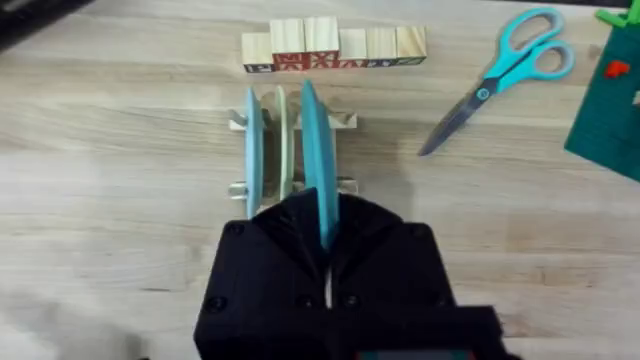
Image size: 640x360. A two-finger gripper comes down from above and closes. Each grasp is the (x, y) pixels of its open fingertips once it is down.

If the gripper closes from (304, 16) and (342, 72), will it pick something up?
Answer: Yes

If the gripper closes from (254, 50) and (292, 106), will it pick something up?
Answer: No

